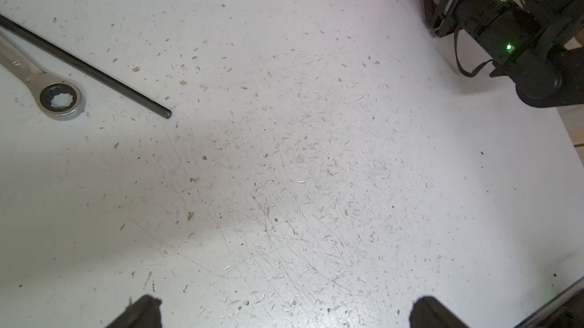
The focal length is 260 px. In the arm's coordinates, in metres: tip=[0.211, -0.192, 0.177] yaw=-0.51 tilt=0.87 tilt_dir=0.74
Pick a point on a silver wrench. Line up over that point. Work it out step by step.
Silver wrench: at (58, 97)
Where the gripper would land: (224, 278)
Error right in the image ≈ -0.158 m
Error up in the image ≈ 0.144 m
Image right, in the arm's axes = (cos(yaw), sin(yaw)) = (cos(-0.51), sin(-0.51)) = (0.873, -0.488)
Image up, in the arm's axes = (-sin(yaw), cos(yaw)) = (0.488, 0.873)
Move = error right × image right + error up × image up = -0.158 × (0.873, -0.488) + 0.144 × (0.488, 0.873) = (-0.068, 0.203) m
New position = tip + move = (0.211, -0.192) + (-0.068, 0.203) = (0.143, 0.011) m
Length of the move = √((-0.068)² + 0.203²) = 0.214 m
Already lined up (within 0.02 m)? 0.214 ≥ 0.02, so no
